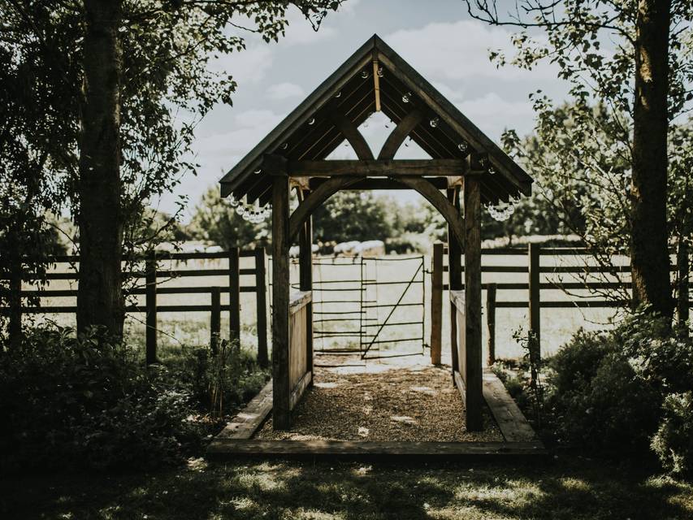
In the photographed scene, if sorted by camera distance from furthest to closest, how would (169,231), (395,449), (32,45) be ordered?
(169,231) > (32,45) > (395,449)

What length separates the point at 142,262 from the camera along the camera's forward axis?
8936 mm

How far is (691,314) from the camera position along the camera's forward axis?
1357cm

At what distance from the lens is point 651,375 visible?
5.72m

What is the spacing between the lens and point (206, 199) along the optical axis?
38.8m

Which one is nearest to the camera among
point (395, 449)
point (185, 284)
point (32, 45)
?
point (395, 449)

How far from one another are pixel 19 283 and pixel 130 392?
2.33m

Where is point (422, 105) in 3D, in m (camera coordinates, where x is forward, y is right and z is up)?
(6.55, 0.90, 1.82)

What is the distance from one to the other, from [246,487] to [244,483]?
83 millimetres

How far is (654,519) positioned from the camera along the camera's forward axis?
4432 mm

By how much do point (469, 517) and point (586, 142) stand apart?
617 cm

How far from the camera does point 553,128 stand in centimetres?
847

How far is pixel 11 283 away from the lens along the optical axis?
6922 mm

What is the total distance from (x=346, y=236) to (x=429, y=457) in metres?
40.1

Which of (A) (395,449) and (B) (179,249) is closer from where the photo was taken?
(A) (395,449)

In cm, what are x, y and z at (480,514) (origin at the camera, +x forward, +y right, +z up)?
(458, 110, -210)

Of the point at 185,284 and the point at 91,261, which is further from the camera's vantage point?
the point at 185,284

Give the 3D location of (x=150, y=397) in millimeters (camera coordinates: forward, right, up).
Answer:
(6330, -2186, -1540)

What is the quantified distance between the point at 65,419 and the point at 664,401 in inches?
239

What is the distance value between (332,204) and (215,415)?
3794 centimetres

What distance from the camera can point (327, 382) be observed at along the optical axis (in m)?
9.30

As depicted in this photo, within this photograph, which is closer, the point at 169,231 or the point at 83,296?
the point at 83,296

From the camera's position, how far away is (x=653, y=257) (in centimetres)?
687
